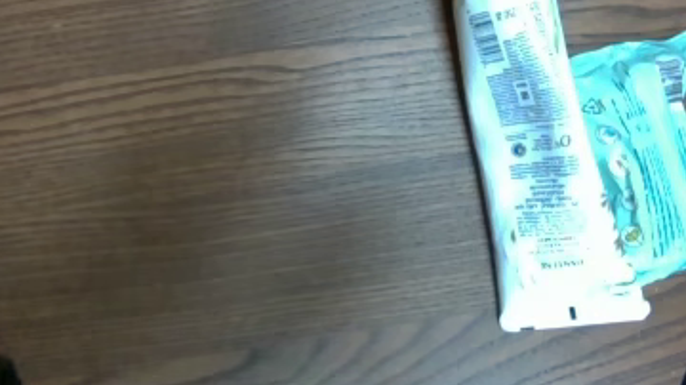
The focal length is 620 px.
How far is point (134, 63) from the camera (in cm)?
33.6
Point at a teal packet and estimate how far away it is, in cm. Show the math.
Location: (667, 202)
Edges: (634, 42), (682, 270)
Apparent size = √((682 - 634)² + (270 - 42)²) = 233 px
True size ≈ 12.3 cm
Depth = focal length × true size / apparent size = 620 × 12.3 / 233 = 32.7 cm
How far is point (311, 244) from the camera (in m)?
0.35
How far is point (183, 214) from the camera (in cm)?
34.3
